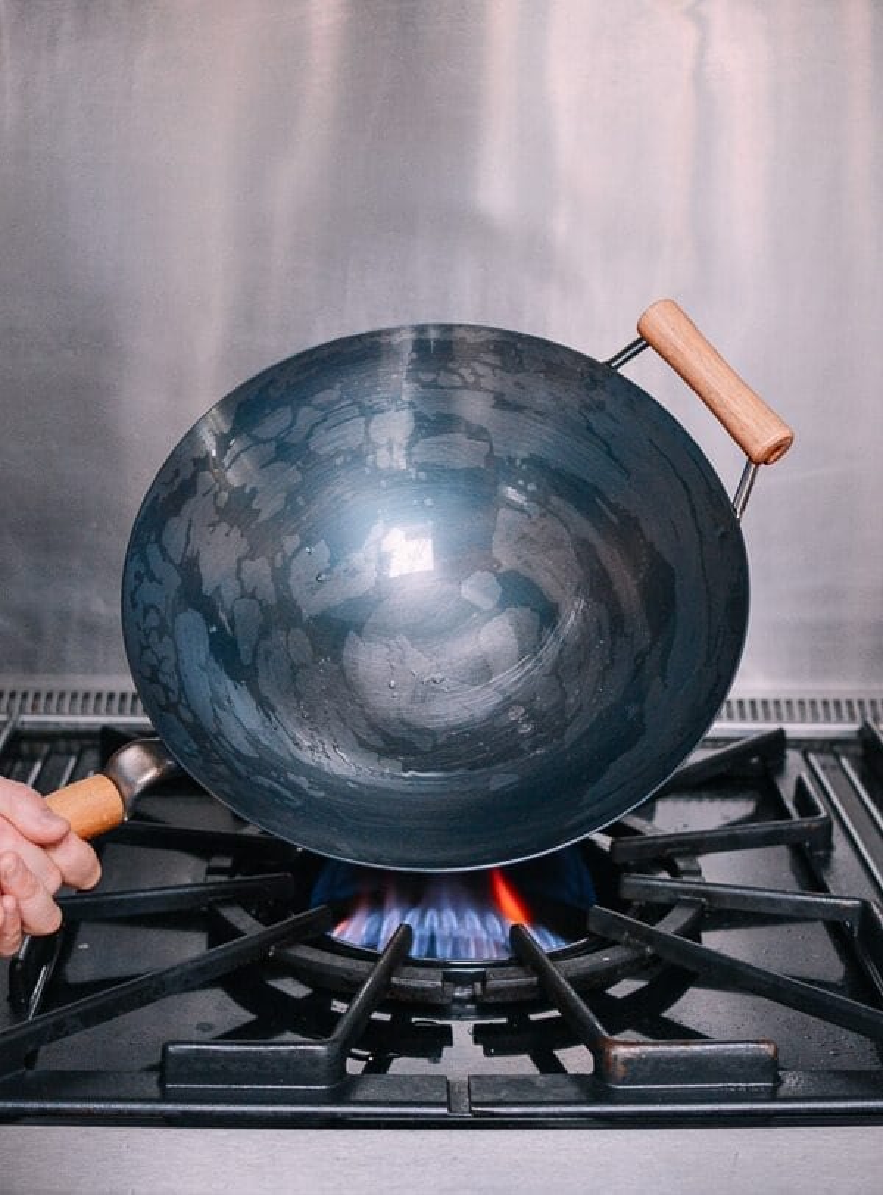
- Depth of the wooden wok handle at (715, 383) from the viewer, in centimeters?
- 114.5 centimeters.
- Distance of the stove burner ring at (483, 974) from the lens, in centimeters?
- 106.9 centimeters.
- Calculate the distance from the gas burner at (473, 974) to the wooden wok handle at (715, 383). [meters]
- 0.347 meters.
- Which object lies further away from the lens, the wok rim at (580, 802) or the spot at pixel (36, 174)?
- The spot at pixel (36, 174).
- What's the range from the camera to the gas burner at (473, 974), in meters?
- 1.070 meters.
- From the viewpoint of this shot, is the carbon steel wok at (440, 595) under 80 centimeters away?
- No.
